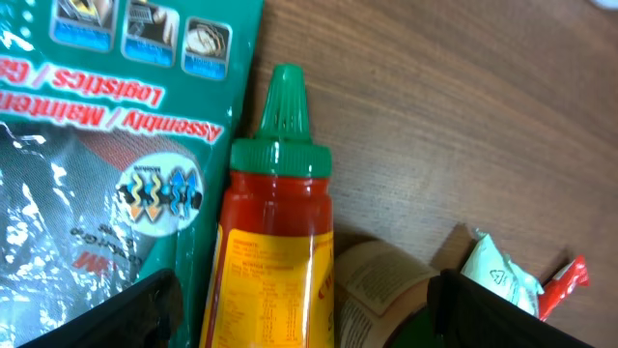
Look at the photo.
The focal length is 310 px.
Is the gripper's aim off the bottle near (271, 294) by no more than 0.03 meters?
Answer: yep
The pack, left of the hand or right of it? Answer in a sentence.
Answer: Measured against the claw, the pack lies left.
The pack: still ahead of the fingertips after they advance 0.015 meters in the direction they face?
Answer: yep
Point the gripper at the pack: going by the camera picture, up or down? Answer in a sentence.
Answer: In this camera frame, the fingers aim at the pack once they move up.
